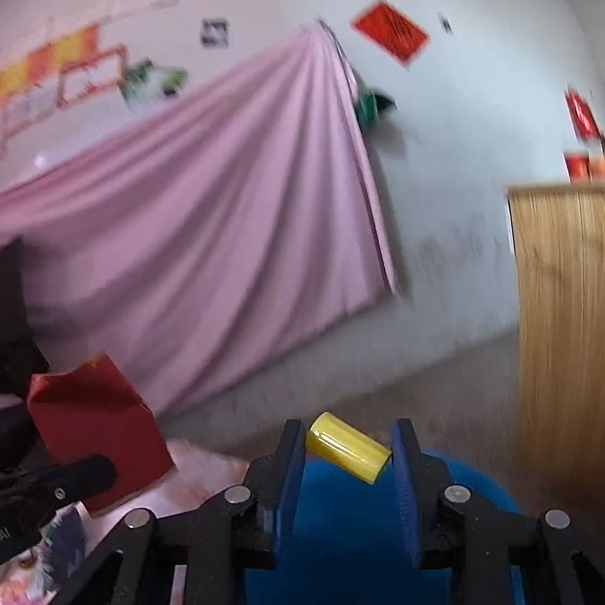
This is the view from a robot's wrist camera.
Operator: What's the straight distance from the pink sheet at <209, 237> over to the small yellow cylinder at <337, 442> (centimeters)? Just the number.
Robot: 102.1
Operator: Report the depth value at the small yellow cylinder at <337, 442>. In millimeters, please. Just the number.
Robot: 110
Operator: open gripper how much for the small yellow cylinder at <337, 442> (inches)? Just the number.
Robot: 0.5
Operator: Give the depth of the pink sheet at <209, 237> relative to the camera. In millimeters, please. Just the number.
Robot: 958
